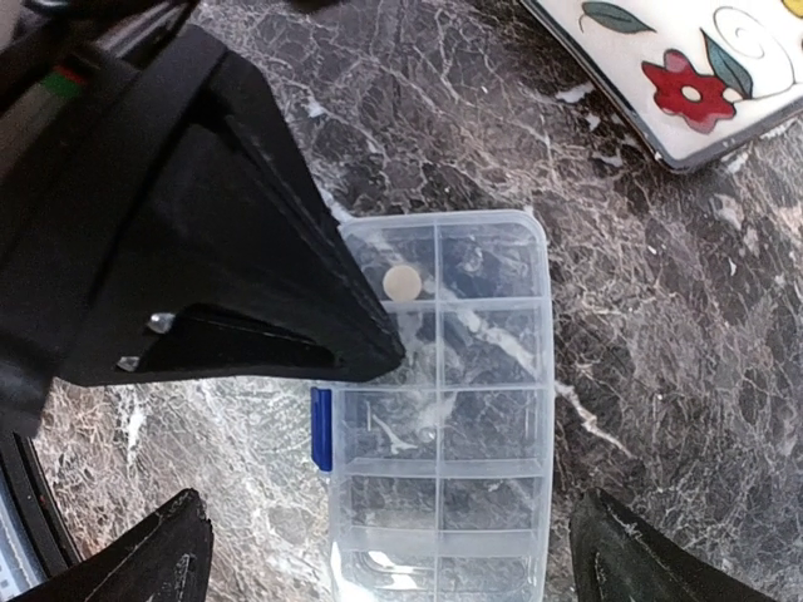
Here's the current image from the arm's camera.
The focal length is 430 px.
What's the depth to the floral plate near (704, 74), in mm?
Around 123 millimetres.

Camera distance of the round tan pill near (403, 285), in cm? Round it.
Estimated at 14 centimetres.

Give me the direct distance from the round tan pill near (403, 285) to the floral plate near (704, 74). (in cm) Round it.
About 15 centimetres apart.

